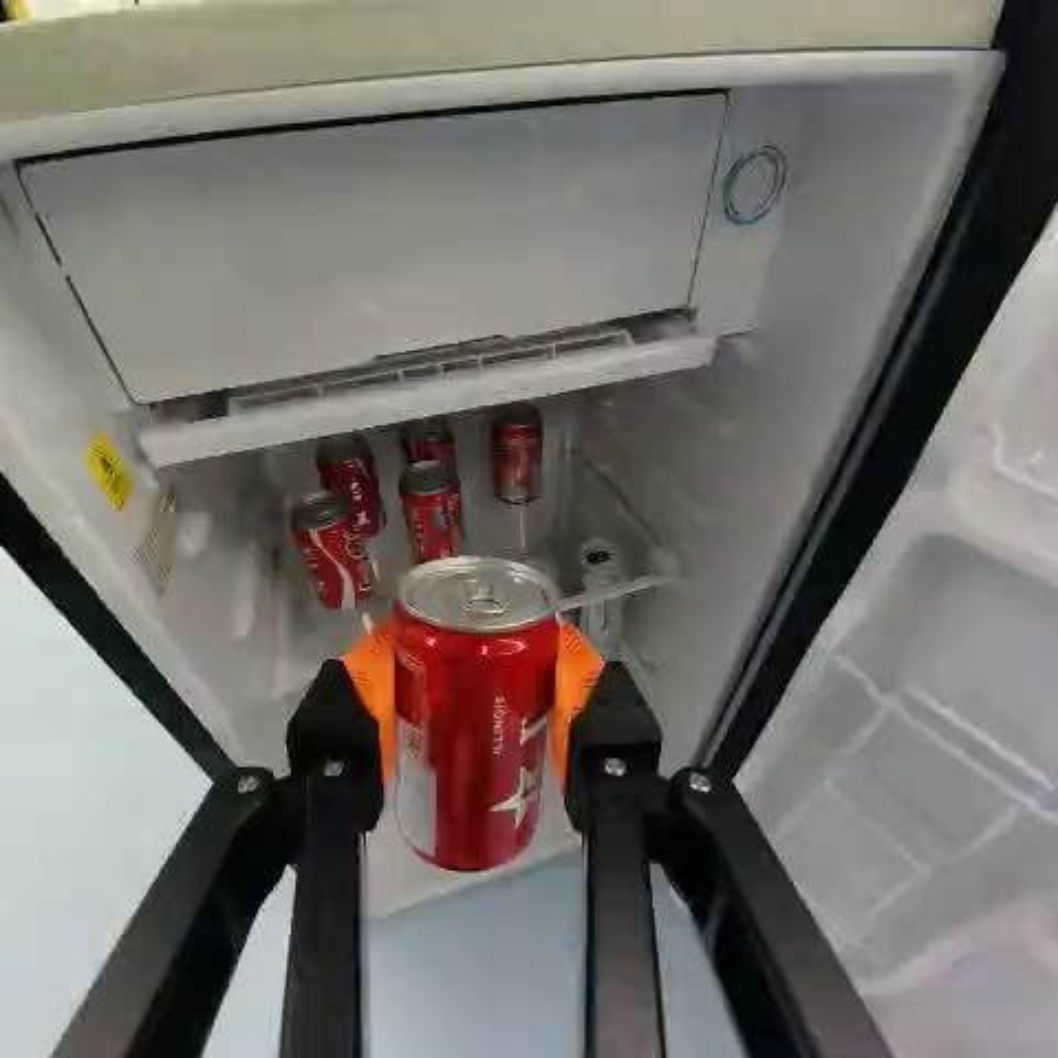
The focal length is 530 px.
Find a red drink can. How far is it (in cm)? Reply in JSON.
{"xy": [333, 552], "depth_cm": 48.4}
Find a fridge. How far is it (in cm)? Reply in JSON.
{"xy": [818, 307], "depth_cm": 30.1}
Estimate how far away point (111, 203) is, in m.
0.20
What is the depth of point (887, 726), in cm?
29.7
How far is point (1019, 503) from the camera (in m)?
0.21
